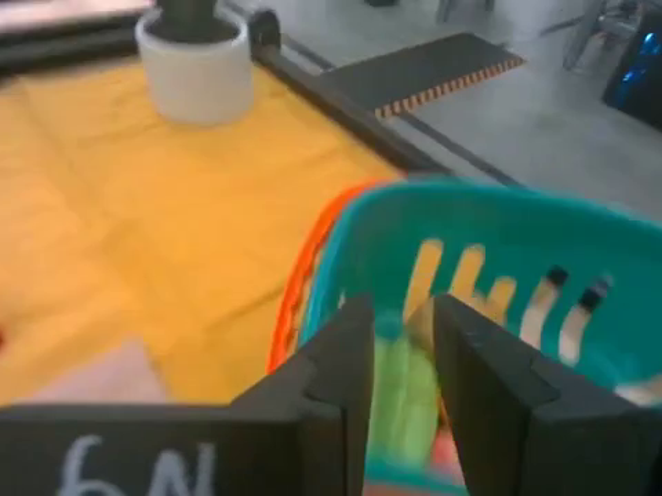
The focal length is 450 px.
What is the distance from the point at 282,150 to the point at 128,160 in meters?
0.130

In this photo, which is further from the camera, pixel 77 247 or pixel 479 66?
pixel 479 66

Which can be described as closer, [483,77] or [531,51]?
[483,77]

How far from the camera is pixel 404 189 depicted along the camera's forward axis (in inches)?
9.66

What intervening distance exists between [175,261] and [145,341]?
0.064 meters

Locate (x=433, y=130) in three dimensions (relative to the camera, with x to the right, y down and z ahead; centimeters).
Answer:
(48.4, -55.5, 208.5)

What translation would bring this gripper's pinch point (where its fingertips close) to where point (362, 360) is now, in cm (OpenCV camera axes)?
(-1.2, 0.2, -3.0)

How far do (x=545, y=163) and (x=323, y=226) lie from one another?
2.029 m

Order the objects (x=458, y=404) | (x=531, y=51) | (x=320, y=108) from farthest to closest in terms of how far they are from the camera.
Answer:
(x=531, y=51), (x=320, y=108), (x=458, y=404)

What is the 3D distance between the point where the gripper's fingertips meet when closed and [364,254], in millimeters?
144

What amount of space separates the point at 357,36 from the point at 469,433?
301.3 cm

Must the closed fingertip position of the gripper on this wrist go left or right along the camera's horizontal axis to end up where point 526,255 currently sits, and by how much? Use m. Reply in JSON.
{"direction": "right", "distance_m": 0.098}

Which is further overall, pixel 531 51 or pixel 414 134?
pixel 531 51

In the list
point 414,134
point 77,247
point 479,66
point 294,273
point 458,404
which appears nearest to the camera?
point 458,404

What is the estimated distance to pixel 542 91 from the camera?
2.487 m

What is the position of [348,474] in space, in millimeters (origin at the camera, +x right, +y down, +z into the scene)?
(3, 36, 72)

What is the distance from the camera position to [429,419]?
0.737 feet

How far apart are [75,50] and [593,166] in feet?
6.984

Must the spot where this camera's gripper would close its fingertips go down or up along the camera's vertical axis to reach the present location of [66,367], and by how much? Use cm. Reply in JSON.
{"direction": "down", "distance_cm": 4.9}

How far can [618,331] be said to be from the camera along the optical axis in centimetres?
27.0

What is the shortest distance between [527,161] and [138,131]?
190.3 centimetres

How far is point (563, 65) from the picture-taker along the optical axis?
2.760 m

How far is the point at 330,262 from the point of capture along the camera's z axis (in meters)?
0.213

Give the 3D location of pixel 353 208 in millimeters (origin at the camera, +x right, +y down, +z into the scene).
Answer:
(12, -21, 237)

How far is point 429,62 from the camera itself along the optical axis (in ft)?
8.538

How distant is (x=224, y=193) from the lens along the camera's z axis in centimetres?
37.2

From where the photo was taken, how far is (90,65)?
0.497 meters
